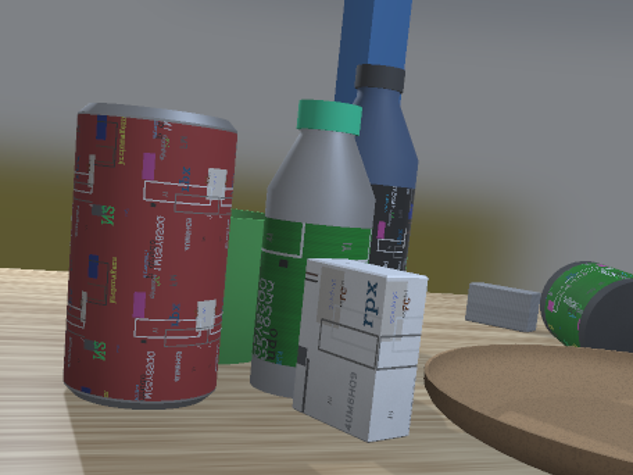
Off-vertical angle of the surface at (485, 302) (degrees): 0 degrees
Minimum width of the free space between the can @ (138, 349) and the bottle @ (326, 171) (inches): 0.9 in
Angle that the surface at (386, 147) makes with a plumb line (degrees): 25 degrees
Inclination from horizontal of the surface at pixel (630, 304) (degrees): 90 degrees
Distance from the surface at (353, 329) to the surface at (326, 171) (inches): 3.2 in
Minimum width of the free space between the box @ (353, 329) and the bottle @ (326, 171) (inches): 0.3 in
